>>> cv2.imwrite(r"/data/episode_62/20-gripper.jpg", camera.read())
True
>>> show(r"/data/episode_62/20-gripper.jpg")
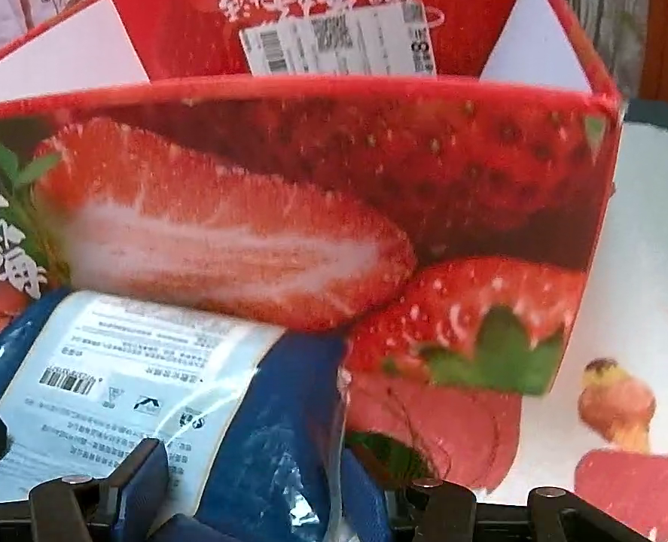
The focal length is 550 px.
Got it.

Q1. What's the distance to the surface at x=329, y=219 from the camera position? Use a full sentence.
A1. From the viewpoint of this photo, the surface at x=329, y=219 is 7.2 in away.

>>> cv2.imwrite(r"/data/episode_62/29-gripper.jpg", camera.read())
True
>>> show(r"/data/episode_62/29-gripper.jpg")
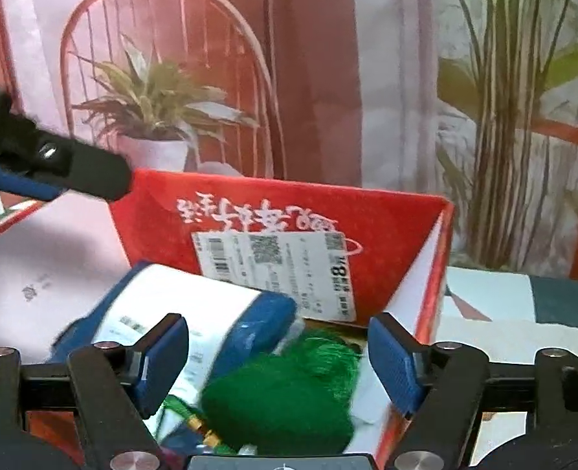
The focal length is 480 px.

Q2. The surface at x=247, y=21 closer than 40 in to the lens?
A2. Yep.

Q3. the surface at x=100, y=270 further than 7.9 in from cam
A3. Yep.

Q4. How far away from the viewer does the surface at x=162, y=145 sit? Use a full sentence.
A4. Relative to the camera, the surface at x=162, y=145 sits at a depth of 27.7 in.

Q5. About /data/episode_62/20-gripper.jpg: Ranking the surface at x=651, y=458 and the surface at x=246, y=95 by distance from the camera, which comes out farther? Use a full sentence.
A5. Of the surface at x=651, y=458 and the surface at x=246, y=95, the camera is farther from the surface at x=651, y=458.

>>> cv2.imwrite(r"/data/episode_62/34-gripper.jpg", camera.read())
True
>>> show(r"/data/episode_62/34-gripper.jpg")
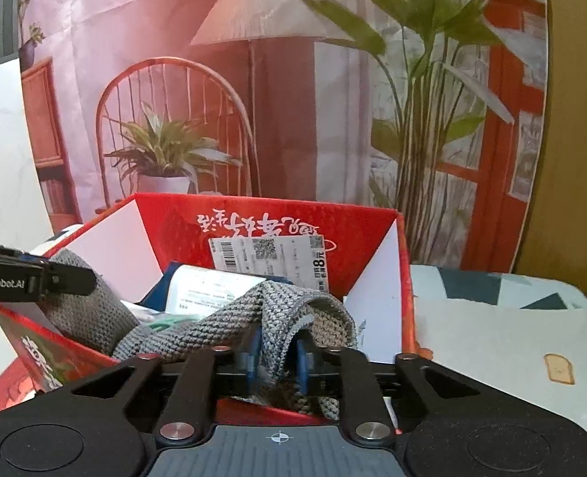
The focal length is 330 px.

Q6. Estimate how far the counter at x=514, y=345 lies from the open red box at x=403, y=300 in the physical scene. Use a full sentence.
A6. The real-world distance between the open red box at x=403, y=300 and the counter at x=514, y=345 is approximately 8.9 in.

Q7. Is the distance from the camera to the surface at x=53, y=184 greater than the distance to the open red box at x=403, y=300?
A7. Yep.

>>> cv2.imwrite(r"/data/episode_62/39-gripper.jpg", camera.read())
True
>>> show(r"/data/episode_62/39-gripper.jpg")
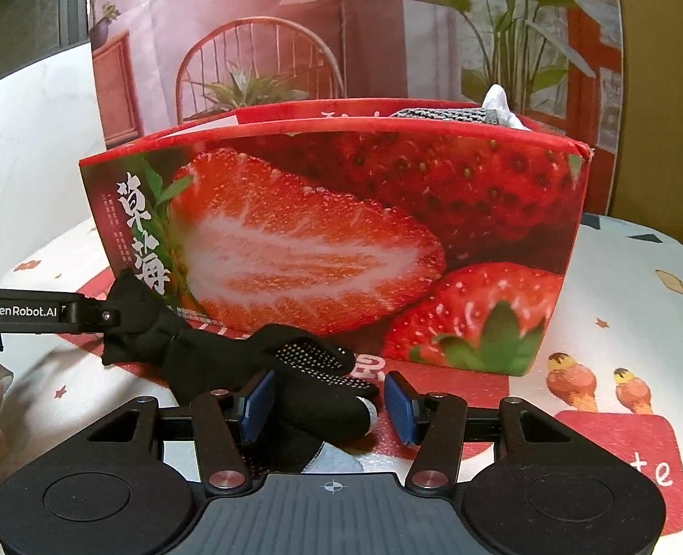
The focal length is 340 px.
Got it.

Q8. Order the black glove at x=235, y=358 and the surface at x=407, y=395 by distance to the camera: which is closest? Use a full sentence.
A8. Out of the black glove at x=235, y=358 and the surface at x=407, y=395, closest to the camera is the surface at x=407, y=395.

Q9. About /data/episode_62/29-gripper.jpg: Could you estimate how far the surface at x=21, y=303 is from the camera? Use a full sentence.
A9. The estimated depth of the surface at x=21, y=303 from the camera is 12.7 in.

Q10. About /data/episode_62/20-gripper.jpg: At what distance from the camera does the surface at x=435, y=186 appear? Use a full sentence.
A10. By my estimate, the surface at x=435, y=186 is 6.4 in from the camera.

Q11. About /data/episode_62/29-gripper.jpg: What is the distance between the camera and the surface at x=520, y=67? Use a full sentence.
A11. The camera sees the surface at x=520, y=67 at a depth of 17.6 in.

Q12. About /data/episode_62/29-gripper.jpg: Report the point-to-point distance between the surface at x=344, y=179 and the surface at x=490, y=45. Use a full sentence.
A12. The Euclidean distance from the surface at x=344, y=179 to the surface at x=490, y=45 measures 9.7 in.

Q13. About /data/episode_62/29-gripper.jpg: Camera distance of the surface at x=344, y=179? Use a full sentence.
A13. The surface at x=344, y=179 sits 23.8 in from the camera.

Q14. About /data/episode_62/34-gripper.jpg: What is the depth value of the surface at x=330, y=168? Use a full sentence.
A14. In camera coordinates, the surface at x=330, y=168 has a depth of 21.8 in.

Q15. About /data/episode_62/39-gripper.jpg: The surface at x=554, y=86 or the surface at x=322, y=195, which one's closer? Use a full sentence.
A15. Checking the surface at x=322, y=195 against the surface at x=554, y=86, the one with less depth is the surface at x=322, y=195.

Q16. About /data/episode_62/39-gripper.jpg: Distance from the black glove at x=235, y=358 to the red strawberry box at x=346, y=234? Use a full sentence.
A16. Going straight from the red strawberry box at x=346, y=234 to the black glove at x=235, y=358 covers 3.2 in.

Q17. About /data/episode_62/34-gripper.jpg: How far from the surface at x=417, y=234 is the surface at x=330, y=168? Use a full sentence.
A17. The vector from the surface at x=330, y=168 to the surface at x=417, y=234 has a length of 7.5 in.

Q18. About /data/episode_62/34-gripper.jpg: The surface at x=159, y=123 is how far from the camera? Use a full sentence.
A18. From where the picture was taken, the surface at x=159, y=123 is about 23.5 in away.

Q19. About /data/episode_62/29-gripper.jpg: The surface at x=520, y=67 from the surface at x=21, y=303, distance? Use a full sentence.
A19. The estimated distance from the surface at x=21, y=303 to the surface at x=520, y=67 is 20.3 in.

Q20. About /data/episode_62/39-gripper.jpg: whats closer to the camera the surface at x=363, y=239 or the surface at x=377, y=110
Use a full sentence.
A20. Looking at the surface at x=363, y=239 and the surface at x=377, y=110, the camera sits closer to the surface at x=363, y=239.

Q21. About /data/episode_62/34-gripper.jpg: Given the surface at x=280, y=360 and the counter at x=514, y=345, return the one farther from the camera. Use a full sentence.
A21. Comparing the counter at x=514, y=345 and the surface at x=280, y=360, the more distant object is the counter at x=514, y=345.

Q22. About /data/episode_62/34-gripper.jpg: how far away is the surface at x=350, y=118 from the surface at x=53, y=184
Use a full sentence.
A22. The 3D distance between the surface at x=53, y=184 and the surface at x=350, y=118 comes to 32.3 in.

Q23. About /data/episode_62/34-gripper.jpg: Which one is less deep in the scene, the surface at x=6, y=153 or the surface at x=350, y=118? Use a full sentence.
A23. The surface at x=6, y=153 and the surface at x=350, y=118 differ in depth, and the closer of them is the surface at x=350, y=118.

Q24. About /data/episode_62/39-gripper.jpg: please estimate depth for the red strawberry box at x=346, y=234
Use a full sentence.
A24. Looking through the camera, the red strawberry box at x=346, y=234 is about 6.2 in away.

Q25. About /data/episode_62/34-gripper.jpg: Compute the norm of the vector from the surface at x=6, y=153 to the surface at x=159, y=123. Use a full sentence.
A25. The straight-line distance between the surface at x=6, y=153 and the surface at x=159, y=123 is 28.2 in.

